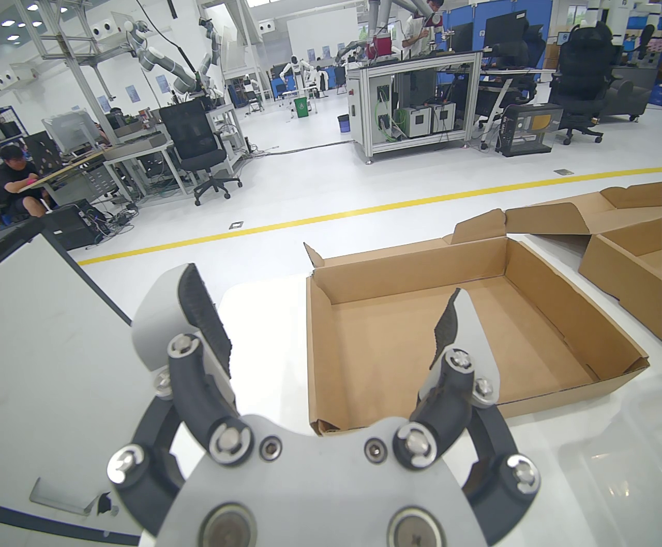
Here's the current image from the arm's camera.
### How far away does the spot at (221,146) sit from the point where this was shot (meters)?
2.961 meters

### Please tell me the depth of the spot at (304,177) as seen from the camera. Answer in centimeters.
290.4 centimeters

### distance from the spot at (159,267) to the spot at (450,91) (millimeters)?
3791 millimeters

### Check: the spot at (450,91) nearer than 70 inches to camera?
no

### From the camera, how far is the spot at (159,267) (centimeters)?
197.6 centimeters

